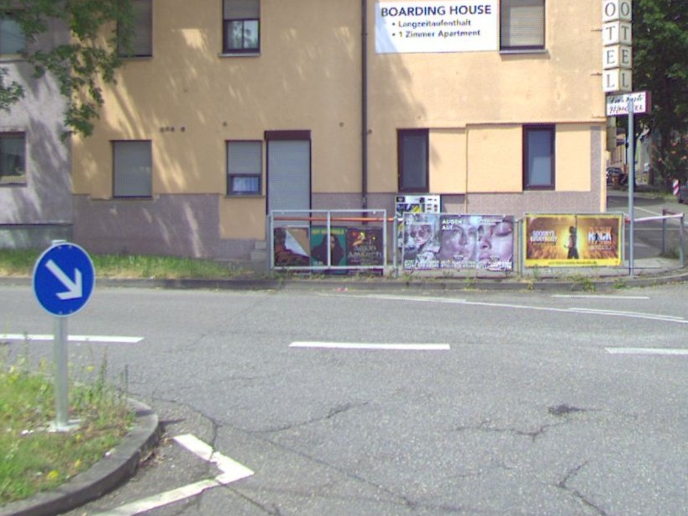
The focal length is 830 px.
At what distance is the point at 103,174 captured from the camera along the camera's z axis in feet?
59.7

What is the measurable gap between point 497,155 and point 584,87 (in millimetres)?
2146

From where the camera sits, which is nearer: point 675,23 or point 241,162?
point 241,162

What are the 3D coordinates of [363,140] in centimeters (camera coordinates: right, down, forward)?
(43, -233, 1714)

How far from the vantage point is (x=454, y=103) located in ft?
54.9

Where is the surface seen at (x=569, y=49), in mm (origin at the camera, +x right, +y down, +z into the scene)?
(4530, -4017, 16243)

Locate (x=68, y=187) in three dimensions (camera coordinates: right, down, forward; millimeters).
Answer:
(-5923, -1477, 18357)

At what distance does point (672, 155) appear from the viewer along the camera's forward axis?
146 feet

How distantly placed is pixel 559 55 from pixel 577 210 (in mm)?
3042

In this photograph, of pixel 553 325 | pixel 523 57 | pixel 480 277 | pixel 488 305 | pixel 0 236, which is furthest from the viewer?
pixel 0 236

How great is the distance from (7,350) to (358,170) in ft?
34.1

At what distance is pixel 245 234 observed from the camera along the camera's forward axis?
58.3 feet

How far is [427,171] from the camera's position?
1724 cm

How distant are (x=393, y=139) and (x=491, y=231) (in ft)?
13.6

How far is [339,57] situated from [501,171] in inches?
159

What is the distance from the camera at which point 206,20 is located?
17.5 m

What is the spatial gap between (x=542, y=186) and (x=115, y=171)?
9.11 m

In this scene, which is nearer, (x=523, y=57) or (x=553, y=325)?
(x=553, y=325)

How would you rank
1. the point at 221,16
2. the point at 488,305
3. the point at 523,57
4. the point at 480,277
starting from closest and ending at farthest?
the point at 488,305 < the point at 480,277 < the point at 523,57 < the point at 221,16

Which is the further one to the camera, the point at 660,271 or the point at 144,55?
the point at 144,55

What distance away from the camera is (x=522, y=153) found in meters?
16.6

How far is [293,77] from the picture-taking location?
1728cm

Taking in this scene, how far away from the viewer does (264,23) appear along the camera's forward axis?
681 inches
